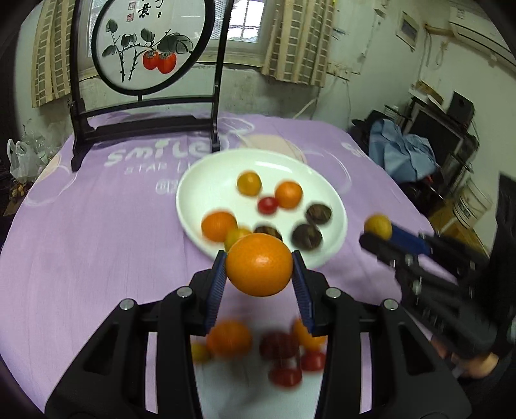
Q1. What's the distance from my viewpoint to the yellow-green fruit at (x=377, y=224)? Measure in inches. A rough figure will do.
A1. Depth: 6 inches.

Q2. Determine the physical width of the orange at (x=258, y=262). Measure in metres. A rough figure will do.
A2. My estimate is 0.04 metres.

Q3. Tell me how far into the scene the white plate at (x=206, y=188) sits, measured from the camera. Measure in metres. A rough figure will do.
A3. Close to 0.31 metres.

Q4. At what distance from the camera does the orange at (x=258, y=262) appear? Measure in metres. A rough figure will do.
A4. Roughly 0.10 metres from the viewpoint.

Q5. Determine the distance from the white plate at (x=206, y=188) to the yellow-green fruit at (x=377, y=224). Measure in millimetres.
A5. Best guess: 248 millimetres.

